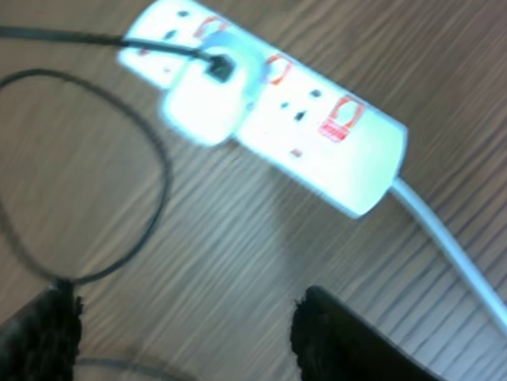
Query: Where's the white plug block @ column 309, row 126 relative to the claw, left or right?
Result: right
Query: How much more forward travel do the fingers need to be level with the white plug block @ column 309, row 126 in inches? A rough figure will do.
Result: approx. 7 in
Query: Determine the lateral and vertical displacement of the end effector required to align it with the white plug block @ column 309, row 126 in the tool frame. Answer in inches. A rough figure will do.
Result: 3 in right and 1 in down
